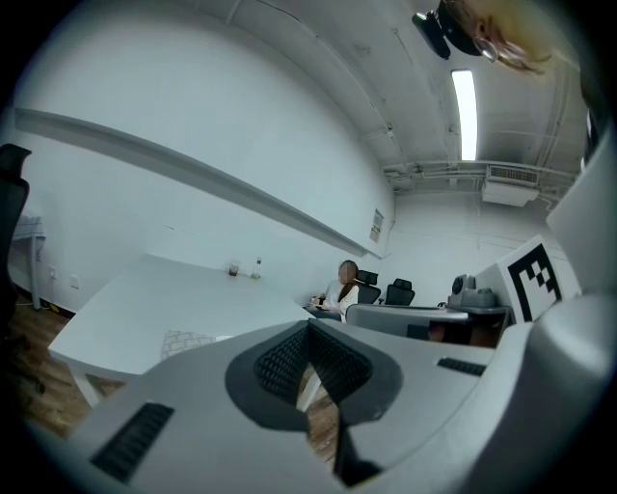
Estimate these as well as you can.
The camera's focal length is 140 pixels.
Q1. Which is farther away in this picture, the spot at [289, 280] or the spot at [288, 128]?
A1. the spot at [289, 280]

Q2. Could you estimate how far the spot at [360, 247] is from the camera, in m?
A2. 2.38 m

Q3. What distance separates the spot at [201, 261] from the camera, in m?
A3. 0.99 m

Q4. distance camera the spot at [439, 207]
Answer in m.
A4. 2.40 m

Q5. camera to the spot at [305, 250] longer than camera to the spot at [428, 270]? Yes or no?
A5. no

